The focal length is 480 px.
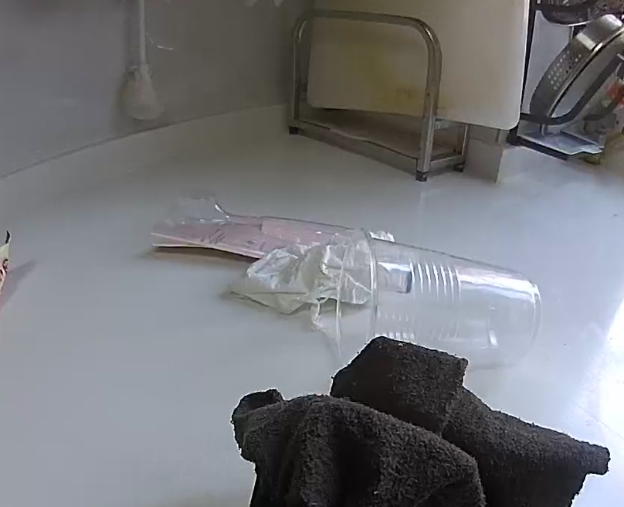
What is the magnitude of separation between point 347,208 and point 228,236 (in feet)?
0.399

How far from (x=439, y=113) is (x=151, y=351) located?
1.157 feet

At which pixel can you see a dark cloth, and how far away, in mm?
(407, 457), 83 mm

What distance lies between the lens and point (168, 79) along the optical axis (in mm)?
493

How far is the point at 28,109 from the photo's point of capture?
0.400m

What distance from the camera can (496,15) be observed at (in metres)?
0.380

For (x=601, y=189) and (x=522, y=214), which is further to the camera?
(x=601, y=189)

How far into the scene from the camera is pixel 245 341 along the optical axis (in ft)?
0.825

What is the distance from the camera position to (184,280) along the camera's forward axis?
0.997 ft

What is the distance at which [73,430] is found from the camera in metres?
0.192

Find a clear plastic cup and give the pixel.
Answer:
[453, 310]

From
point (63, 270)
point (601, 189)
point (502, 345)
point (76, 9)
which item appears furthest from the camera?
point (601, 189)

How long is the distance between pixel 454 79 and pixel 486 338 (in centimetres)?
29.1

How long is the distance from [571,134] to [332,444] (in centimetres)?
61.7

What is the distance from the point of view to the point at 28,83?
39.0 cm

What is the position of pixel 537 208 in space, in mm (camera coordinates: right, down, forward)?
(230, -56, 451)

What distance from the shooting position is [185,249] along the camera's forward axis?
339mm

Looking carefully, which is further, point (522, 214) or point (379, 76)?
point (379, 76)

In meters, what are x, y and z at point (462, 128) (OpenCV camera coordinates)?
(0.163, -0.145, 0.499)

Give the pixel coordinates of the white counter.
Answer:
(5, 480)
